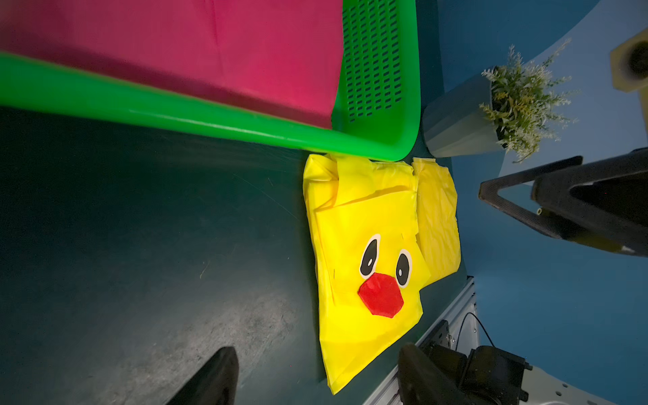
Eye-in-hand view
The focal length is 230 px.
Tell me whether the magenta cloth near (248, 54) is above or below the gripper axis in the wrist view, and how far. (in centimetres) Answer: up by 11
lateral delta fingertips to the magenta cloth
(in centimetres) Answer: left by 6
Sideways adjustment for the basket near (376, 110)? (in centimetres) Answer: right by 7
